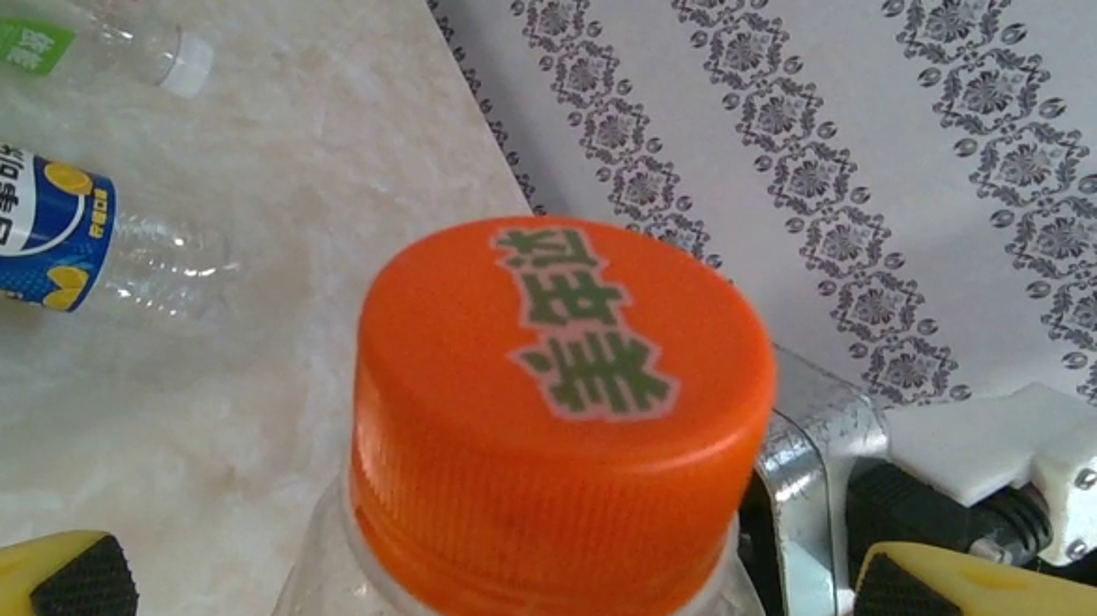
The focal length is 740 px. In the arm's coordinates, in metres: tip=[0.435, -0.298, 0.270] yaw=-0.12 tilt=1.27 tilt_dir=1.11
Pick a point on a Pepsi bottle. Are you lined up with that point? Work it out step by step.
Pepsi bottle: pixel (12, 216)
Where the gripper would land if lowered straight down: below the image
Offset right in the image ≈ -0.048 m
Offset up in the image ≈ 0.151 m
Image right, in the arm's axes = (cos(yaw), sin(yaw)) = (cos(-0.12), sin(-0.12)) = (0.993, -0.120)
Image up, in the arm's axes = (-sin(yaw), cos(yaw)) = (0.120, 0.993)
Move = offset right × image right + offset up × image up = -0.048 × (0.993, -0.120) + 0.151 × (0.120, 0.993) = (-0.030, 0.156) m
New position = tip + move = (0.435, -0.298) + (-0.030, 0.156) = (0.405, -0.142) m
Length of the move = √((-0.030)² + 0.156²) = 0.159 m
Lined up (within 0.02 m)? 0.159 ≥ 0.02, so no
